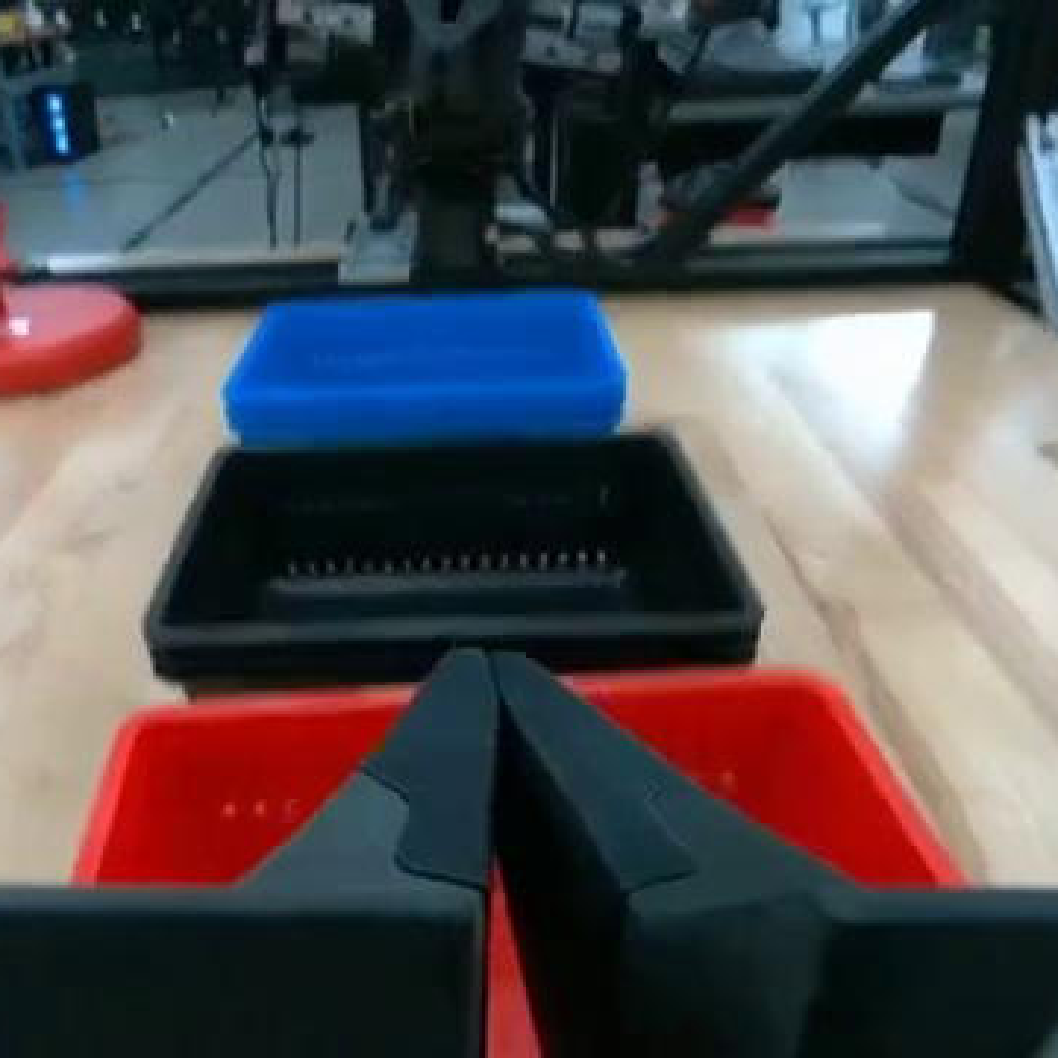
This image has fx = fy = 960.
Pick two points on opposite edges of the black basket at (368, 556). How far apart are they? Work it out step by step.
Actual size ~ 15.5 cm
Opposite edges: (162, 574), (726, 543)
Size in the image = sqrt((726 - 162)**2 + (574 - 543)**2) = 565 px
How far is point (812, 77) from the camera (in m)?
0.964
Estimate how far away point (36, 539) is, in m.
0.418
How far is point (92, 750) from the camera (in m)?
0.300
